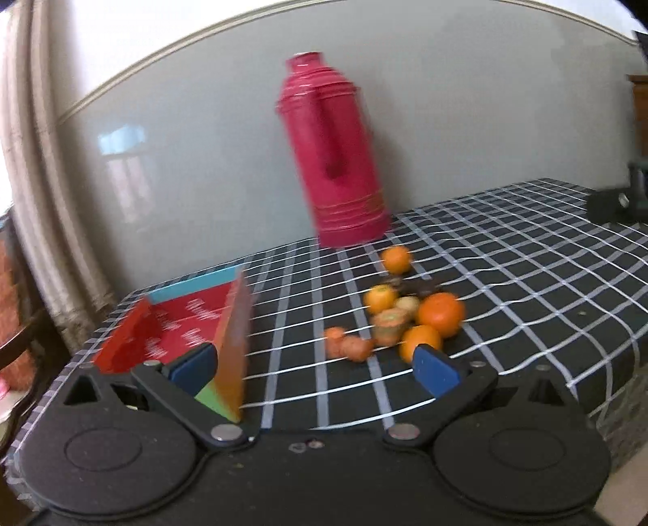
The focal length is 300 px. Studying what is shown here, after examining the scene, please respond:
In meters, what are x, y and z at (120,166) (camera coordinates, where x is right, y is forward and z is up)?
(-0.466, 0.566, 0.257)

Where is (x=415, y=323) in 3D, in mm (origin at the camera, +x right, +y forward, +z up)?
(91, 270, -45)

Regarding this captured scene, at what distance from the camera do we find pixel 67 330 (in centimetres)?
54.2

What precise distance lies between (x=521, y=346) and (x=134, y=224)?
75.5 cm

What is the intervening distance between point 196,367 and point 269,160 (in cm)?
54.8

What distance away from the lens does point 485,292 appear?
277 mm

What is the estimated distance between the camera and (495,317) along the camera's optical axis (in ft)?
0.784

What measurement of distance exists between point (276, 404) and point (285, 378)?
0.102 feet

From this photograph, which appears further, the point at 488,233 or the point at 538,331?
the point at 488,233

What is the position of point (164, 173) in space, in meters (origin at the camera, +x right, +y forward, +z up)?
(-0.340, 0.582, 0.226)

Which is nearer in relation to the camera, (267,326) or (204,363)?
(204,363)

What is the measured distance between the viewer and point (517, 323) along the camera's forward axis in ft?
0.721

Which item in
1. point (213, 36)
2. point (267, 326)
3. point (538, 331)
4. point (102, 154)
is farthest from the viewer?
point (102, 154)

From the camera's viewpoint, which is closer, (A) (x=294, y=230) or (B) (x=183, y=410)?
(B) (x=183, y=410)

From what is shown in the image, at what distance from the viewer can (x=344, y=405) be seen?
20.9cm

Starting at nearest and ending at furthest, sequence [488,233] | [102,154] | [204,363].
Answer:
[204,363] < [488,233] < [102,154]

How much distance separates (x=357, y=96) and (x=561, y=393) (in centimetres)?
50.7

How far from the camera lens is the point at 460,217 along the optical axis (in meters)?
0.489

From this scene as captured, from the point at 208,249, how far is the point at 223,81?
375 mm

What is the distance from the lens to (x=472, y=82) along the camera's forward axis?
519mm

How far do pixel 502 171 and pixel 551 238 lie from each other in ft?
1.157

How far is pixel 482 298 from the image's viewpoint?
10.67 inches

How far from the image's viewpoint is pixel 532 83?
0.506m
